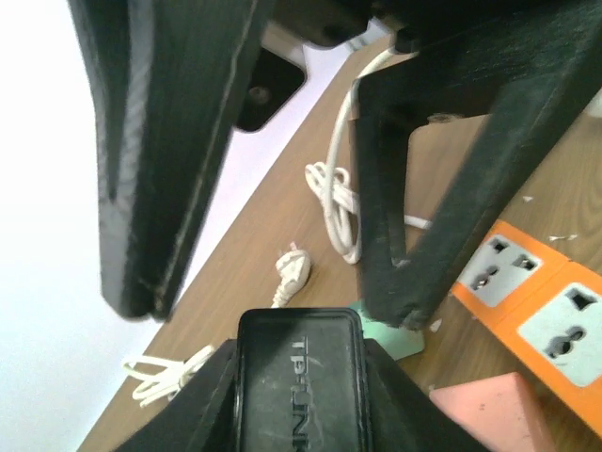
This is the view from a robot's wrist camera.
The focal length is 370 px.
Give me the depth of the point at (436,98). Around 9.7 cm
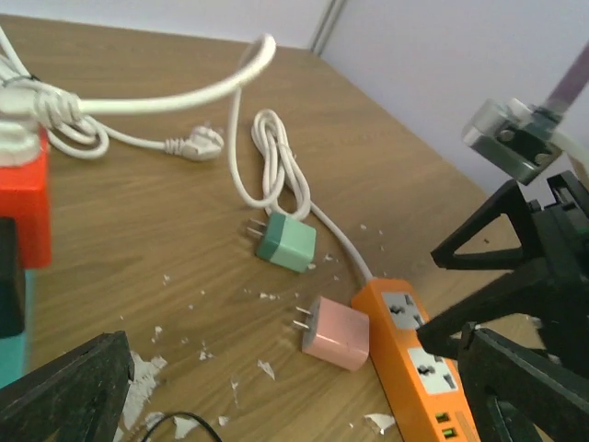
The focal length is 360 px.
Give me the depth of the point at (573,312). Around 14.5 cm
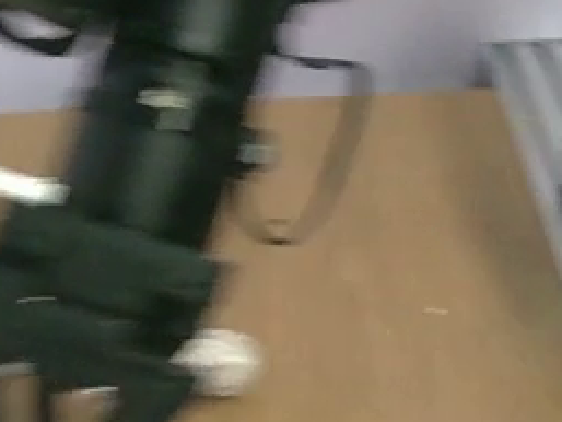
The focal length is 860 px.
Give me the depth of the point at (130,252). Around 22.9 cm
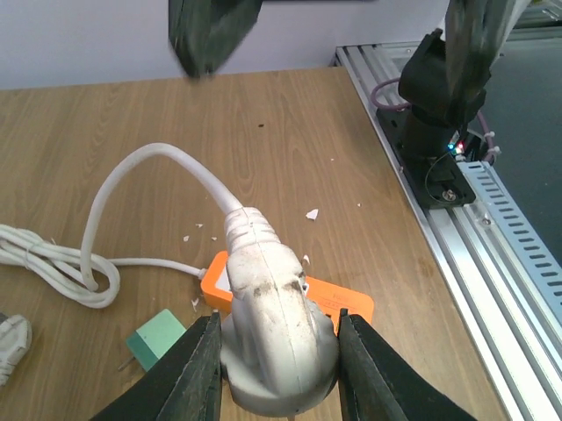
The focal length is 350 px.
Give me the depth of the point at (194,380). Around 6.4 cm
